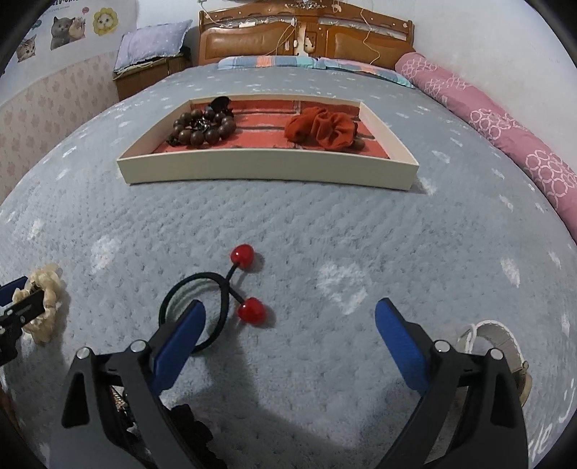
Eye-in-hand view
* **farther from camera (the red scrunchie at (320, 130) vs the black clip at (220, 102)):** The black clip
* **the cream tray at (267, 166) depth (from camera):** 19.8 cm
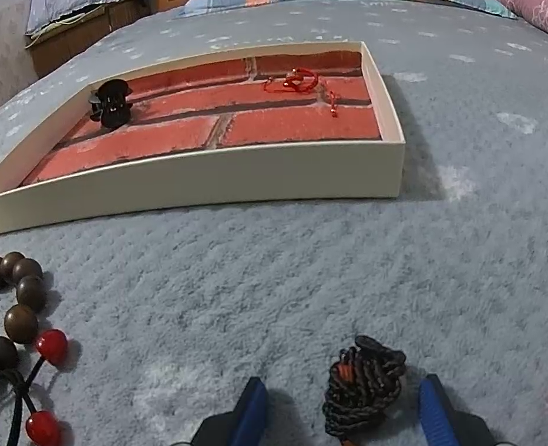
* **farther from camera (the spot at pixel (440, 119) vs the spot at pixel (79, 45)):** The spot at pixel (79, 45)
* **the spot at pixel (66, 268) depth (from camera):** 18.3 cm
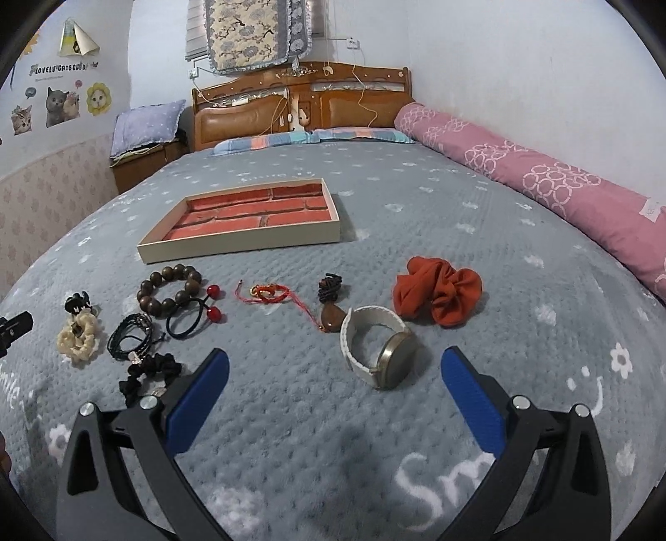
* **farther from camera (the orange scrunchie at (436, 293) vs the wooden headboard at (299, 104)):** The wooden headboard
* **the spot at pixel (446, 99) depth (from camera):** 125.2 cm
